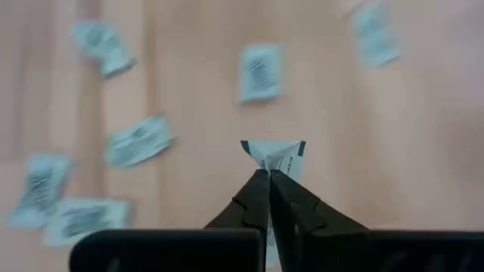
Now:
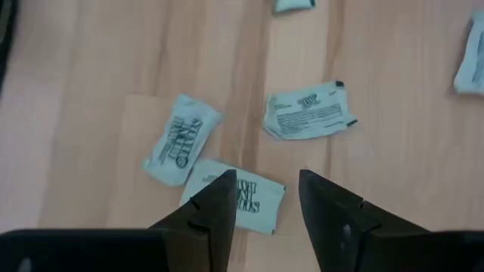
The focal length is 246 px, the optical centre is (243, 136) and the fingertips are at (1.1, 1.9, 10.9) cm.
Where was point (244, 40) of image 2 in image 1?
[85, 100]
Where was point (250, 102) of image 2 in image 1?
[94, 146]
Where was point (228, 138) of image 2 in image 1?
[81, 177]
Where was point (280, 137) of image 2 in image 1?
[122, 165]
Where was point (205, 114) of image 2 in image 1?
[57, 163]
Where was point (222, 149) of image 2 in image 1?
[78, 186]
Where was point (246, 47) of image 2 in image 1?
[86, 105]
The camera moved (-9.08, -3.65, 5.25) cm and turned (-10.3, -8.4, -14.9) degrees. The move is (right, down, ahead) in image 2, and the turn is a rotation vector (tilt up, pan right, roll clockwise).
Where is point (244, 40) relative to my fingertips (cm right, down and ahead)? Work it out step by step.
Same point in image 1: (85, 100)
Lens distortion: small
Without the rotation = (85, 100) rotated by (10.3, 8.4, 14.9) degrees = (144, 23)
Shift in x = 144 − 244 = -100 px
Pixels from centre = 144 − 243 = -99 px
Depth = (focal length × move right − pixels from centre × move ahead) ÷ shift = (246 × (-9.08) − (-99) × 5.25) ÷ (-100) = (-2233.68 − (-519.75)) ÷ (-100) = -1713.93 ÷ (-100) = 17.1 cm
Right of the camera = (x − centre x) × depth ÷ focal length = (244 − 243) × 17.1 ÷ 246 = 0.1 cm
Down from the camera = (y − centre y) × depth ÷ focal length = (40 − 136) × 17.1 ÷ 246 = -6.7 cm
From the fingertips = (right, down, depth) − fingertips = (0.1, -6.7, 17.1) − (1.1, 1.9, 10.9) = (-1.0, -8.6, 6.2) cm
Would closing now pinch that exact spot? no
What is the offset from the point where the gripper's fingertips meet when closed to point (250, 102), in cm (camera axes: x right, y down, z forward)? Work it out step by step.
Same point in image 1: (94, 146)
Lens distortion: small
Without the rotation = (94, 146) rotated by (10.3, 8.4, 14.9) degrees = (145, 70)
Shift in x = 145 − 250 = -105 px
Pixels from centre = 145 − 243 = -98 px
Depth = (focal length × move right − pixels from centre × move ahead) ÷ shift = (246 × (-9.08) − (-98) × 5.25) ÷ (-105) = (-2233.68 − (-514.5)) ÷ (-105) = -1719.18 ÷ (-105) = 16.4 cm
Right of the camera = (x − centre x) × depth ÷ focal length = (250 − 243) × 16.4 ÷ 246 = 0.5 cm
Down from the camera = (y − centre y) × depth ÷ focal length = (102 − 136) × 16.4 ÷ 246 = -2.3 cm
From the fingertips = (right, down, depth) − fingertips = (0.5, -2.3, 16.4) − (1.1, 1.9, 10.9) = (-0.6, -4.2, 5.5) cm
Would closing now pinch that exact spot? no
